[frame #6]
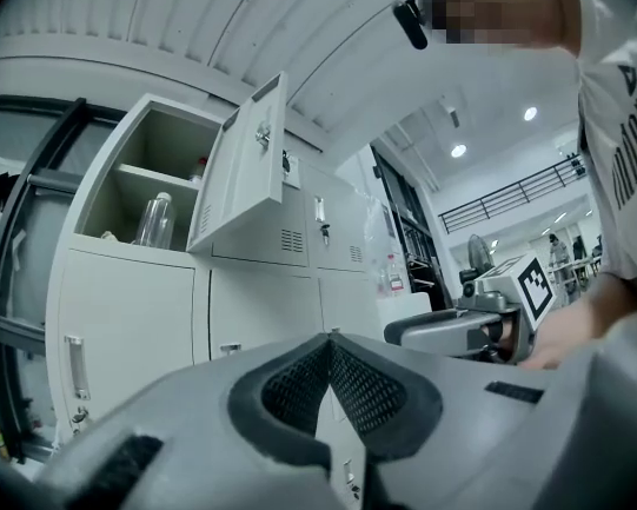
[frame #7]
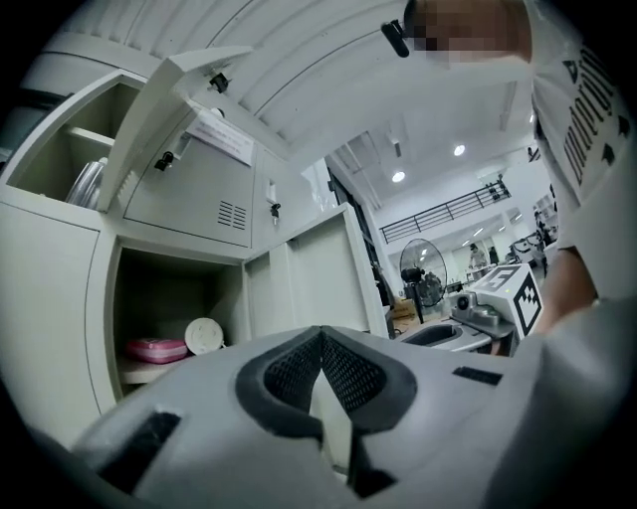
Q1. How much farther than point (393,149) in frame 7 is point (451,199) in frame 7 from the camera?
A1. By about 31.4 inches.

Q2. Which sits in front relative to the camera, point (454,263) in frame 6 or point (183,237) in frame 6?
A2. Should be point (183,237) in frame 6.

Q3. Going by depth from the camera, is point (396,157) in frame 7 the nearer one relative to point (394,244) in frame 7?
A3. Yes.

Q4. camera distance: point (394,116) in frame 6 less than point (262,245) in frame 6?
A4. No.

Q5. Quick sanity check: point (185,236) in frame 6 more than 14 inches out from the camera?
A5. Yes.

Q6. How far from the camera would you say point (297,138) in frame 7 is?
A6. Close to 55.3 inches.

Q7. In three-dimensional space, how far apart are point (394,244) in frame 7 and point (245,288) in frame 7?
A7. The distance is about 254.7 inches.

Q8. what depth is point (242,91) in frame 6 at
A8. It's roughly 39.5 inches from the lens.

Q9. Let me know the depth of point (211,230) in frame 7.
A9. About 10.4 inches.

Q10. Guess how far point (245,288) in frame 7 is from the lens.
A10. Roughly 11.4 inches.

